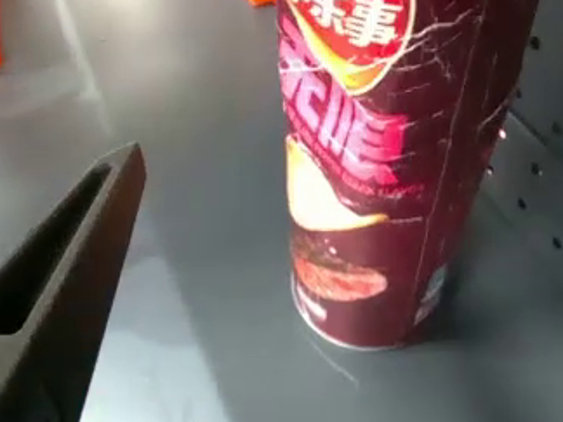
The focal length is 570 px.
Where along the depth axis is point (304,296), counting from the camera? (Unit: millimeters) Answer: 236
Where along the depth axis is point (251,205), counting from the camera? (Unit: millimeters) Answer: 292
Where along the depth axis is point (35,171), counting from the camera? (Unit: millimeters) Answer: 318
Where along the depth axis is point (190,264), counting from the camera? (Unit: millimeters) Answer: 274
Where along the depth axis is point (155,407), counting from the camera? (Unit: millimeters) Answer: 238
Where along the depth axis is point (324,342), counting from the camera? (Unit: millimeters) Answer: 249
